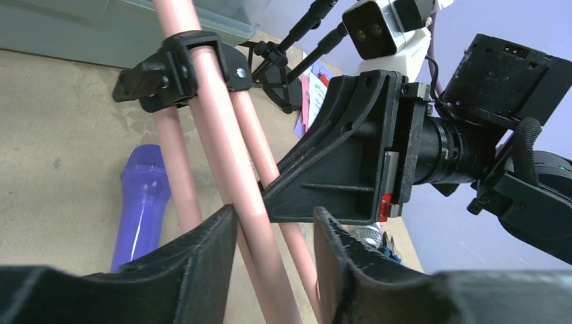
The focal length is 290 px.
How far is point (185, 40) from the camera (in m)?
0.137
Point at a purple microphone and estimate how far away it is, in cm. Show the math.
Pixel: (146, 190)
Edge pixels: (123, 207), (163, 211)
Apparent size = sqrt((163 - 123)**2 + (211 - 207)**2) = 40 px
Physical size ~ 3.4 cm
Depth = focal length * physical size / apparent size = 290 * 3.4 / 40 = 24.6 cm
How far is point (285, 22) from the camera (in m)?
0.615
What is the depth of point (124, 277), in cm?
6.2
